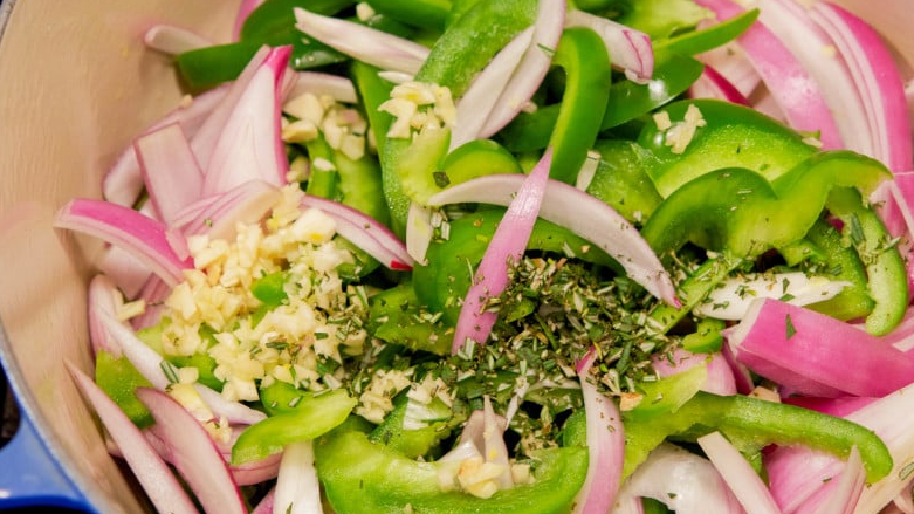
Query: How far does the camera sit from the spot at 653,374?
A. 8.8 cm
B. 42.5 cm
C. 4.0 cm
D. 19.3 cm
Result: B
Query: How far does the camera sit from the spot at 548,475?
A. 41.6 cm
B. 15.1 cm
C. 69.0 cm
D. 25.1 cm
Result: A
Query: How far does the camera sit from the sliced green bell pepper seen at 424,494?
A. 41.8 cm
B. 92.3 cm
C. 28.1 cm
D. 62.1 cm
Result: A
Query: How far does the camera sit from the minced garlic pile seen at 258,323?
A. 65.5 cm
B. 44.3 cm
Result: B
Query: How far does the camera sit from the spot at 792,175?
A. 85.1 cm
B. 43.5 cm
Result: B
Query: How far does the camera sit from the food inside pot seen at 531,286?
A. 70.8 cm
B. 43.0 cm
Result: B
